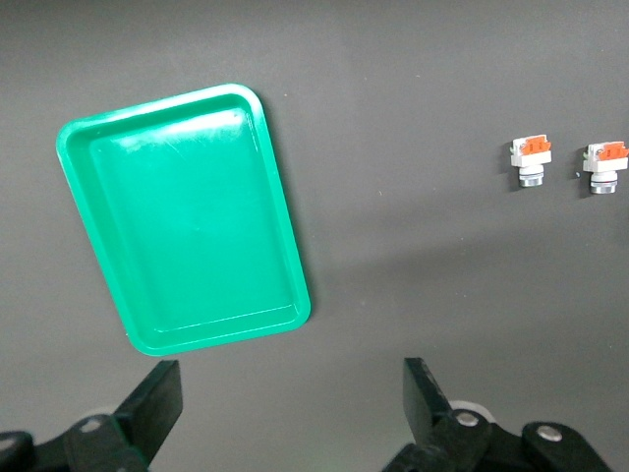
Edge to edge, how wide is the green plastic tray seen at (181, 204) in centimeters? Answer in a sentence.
Measured across, the green plastic tray seen at (181, 204) comes to 26.2 cm.
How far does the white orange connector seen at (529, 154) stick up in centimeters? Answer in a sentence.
The white orange connector seen at (529, 154) rises 3.0 cm from the table.
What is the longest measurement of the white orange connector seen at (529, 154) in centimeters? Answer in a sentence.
The real-world length of the white orange connector seen at (529, 154) comes to approximately 6.3 cm.
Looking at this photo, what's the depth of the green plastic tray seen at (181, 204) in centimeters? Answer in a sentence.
From the look of it, the green plastic tray seen at (181, 204) is 51.5 cm from the camera.
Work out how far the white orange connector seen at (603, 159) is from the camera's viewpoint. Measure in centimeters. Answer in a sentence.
From the viewpoint of this photo, the white orange connector seen at (603, 159) is 47.1 cm away.
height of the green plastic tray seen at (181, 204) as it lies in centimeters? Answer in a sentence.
In this pose, the height of the green plastic tray seen at (181, 204) is 3.0 cm.
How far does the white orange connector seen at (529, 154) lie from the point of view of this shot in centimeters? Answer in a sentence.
The white orange connector seen at (529, 154) is at a depth of 47.1 cm.
